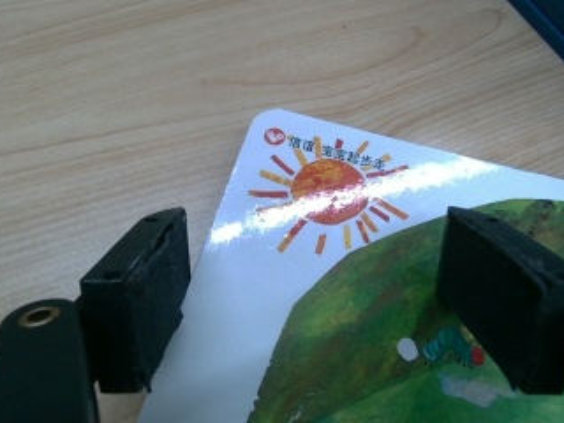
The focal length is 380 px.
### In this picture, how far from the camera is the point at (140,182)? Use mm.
Roughly 125 millimeters from the viewpoint.

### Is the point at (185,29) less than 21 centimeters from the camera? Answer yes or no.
Yes

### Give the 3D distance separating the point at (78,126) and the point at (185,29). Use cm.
Roughly 6.0 centimeters.

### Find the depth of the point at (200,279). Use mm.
Estimated at 100 millimeters.

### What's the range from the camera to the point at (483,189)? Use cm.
Roughly 11.9 centimeters from the viewpoint.

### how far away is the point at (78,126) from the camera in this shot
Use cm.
Looks like 13.4 centimeters.

